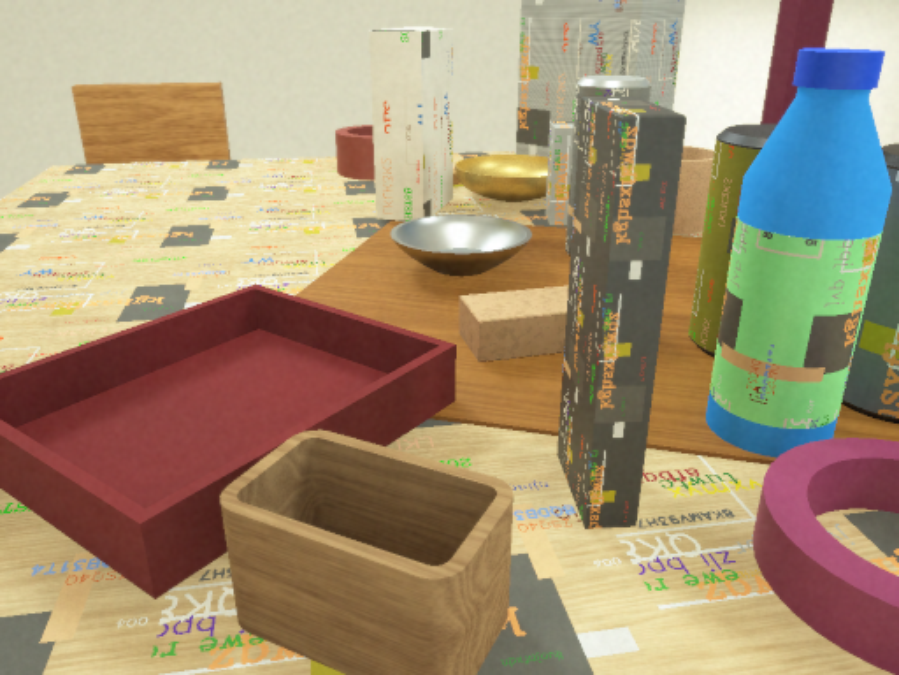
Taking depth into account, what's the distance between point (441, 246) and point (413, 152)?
12cm.
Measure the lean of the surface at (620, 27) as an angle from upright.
0 degrees.
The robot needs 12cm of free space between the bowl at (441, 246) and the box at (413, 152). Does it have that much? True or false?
False.
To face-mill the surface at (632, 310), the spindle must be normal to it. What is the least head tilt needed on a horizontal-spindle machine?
0 degrees.
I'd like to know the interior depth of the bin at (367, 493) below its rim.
4cm.
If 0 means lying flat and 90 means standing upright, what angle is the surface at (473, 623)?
90 degrees.
